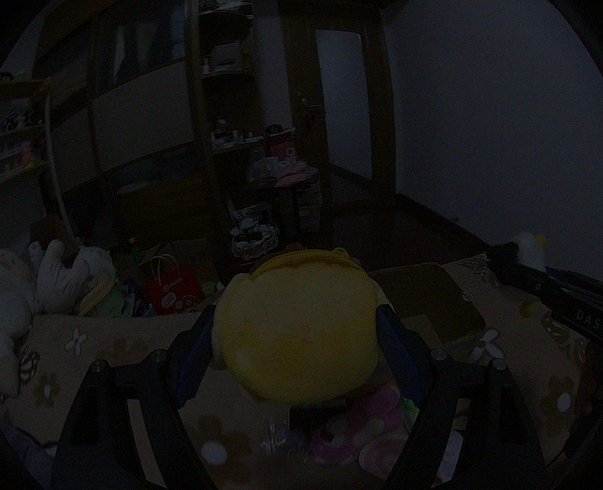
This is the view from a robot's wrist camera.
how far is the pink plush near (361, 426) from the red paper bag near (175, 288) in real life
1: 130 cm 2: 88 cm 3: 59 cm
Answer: 2
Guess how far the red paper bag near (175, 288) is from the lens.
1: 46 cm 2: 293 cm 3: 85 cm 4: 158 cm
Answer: 3
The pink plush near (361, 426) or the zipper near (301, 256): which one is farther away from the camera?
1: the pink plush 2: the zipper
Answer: 1
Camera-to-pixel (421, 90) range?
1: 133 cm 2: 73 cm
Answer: 1
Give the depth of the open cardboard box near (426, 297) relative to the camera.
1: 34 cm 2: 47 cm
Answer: 1
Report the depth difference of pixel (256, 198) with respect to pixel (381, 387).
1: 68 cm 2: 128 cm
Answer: 2
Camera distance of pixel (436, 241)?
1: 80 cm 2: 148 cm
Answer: 2
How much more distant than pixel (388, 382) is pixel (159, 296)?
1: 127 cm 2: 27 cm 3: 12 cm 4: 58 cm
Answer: 4
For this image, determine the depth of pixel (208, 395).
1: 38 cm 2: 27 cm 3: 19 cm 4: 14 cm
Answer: 2
